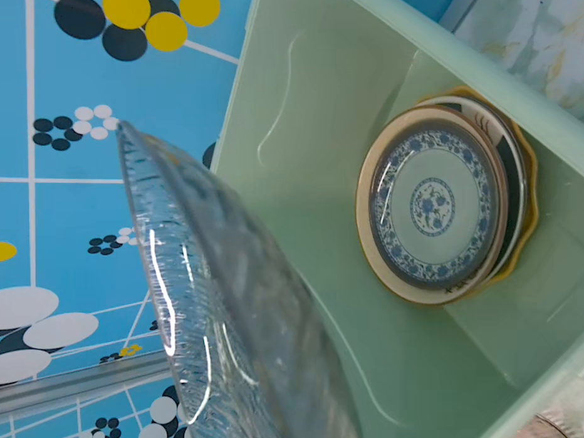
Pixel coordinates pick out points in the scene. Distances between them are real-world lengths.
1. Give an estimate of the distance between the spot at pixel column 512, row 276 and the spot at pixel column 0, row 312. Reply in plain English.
The distance is about 607 mm.
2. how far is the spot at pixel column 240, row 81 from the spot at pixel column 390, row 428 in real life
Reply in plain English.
It's about 314 mm.
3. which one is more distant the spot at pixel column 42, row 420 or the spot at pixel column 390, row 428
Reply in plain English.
The spot at pixel column 42, row 420 is further.
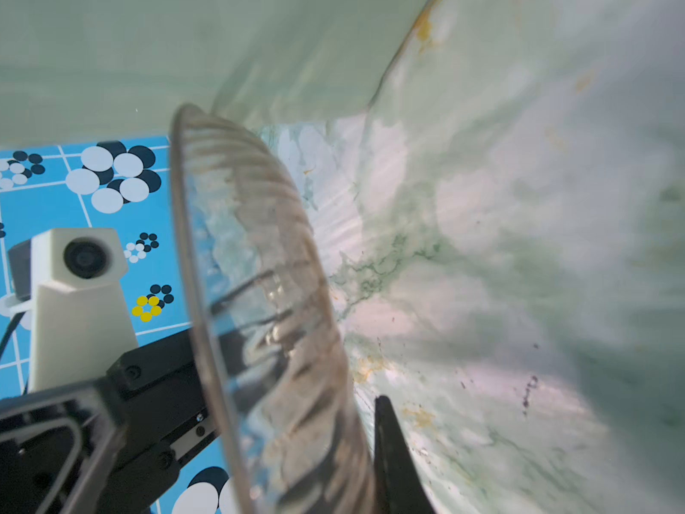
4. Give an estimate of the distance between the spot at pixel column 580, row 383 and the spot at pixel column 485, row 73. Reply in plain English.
The distance is about 85 mm.
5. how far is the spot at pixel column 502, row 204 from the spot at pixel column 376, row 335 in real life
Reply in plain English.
It's about 93 mm.
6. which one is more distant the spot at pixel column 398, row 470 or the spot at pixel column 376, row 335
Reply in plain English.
The spot at pixel column 376, row 335 is further.
